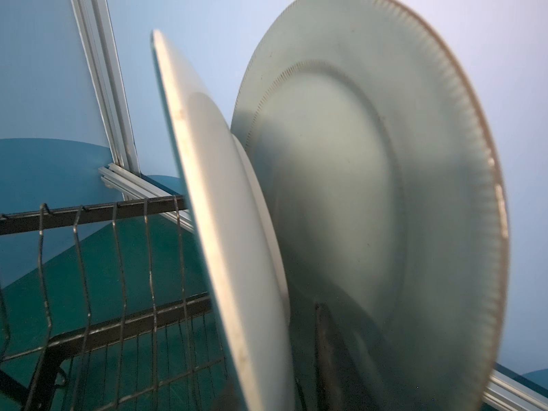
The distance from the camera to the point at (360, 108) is 9 centimetres.
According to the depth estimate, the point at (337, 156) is 11 centimetres from the camera.
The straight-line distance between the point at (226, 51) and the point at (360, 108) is 28 centimetres.
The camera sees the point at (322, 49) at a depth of 10 centimetres.
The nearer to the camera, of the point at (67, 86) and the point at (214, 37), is the point at (214, 37).
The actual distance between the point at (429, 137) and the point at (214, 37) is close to 33 centimetres.
